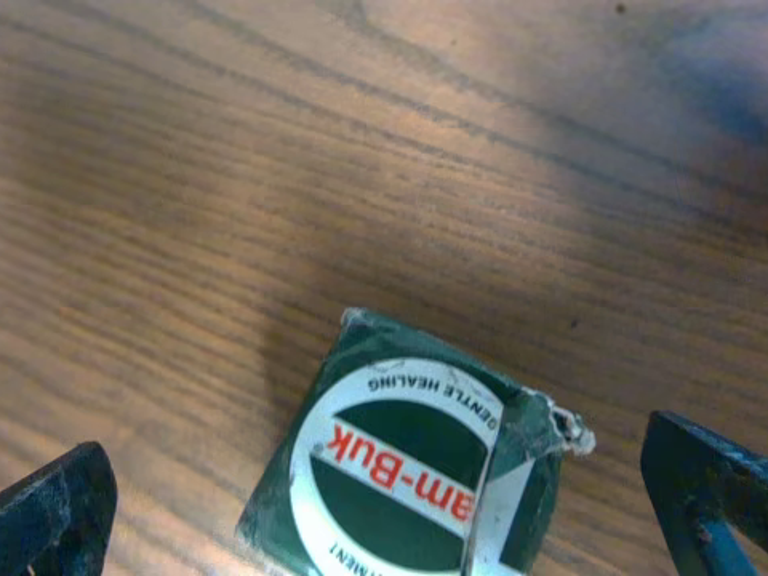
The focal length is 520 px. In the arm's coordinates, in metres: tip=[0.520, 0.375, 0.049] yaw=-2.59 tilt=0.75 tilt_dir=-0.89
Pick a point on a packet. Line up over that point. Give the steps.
Packet: pixel (407, 488)
Where the gripper would land: (373, 473)
Error right in the image ≈ 0.008 m
Error up in the image ≈ -0.002 m
Image right, in the arm's axes = (cos(yaw), sin(yaw)) = (cos(-2.59), sin(-2.59)) = (-0.852, -0.524)
Image up, in the arm's axes = (-sin(yaw), cos(yaw)) = (0.524, -0.852)
Move = error right × image right + error up × image up = 0.008 × (-0.852, -0.524) + (-0.002) × (0.524, -0.852) = (-0.008, -0.002) m
Goal = tip + move = (0.520, 0.375) + (-0.008, -0.002) = (0.512, 0.373) m
Length of the move = √((-0.008)² + (-0.002)²) = 0.008 m
Already lined up (within 0.02 m)? 0.008 < 0.02, so yes
